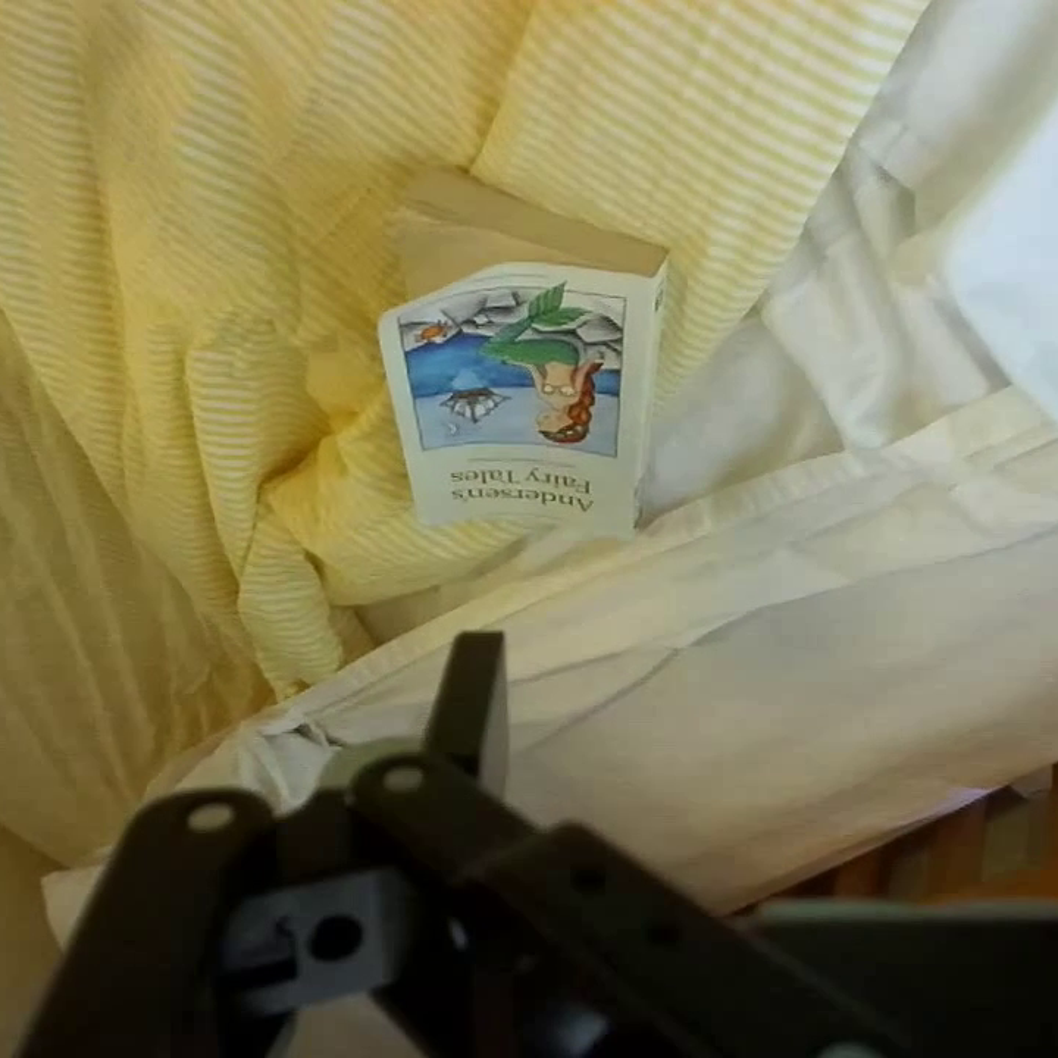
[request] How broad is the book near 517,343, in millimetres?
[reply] 129 mm
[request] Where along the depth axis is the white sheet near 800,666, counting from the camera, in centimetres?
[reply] 65 cm
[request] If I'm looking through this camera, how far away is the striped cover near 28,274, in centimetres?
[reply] 65 cm
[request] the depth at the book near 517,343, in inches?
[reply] 20 in
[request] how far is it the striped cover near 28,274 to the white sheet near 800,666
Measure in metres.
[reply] 0.52 m
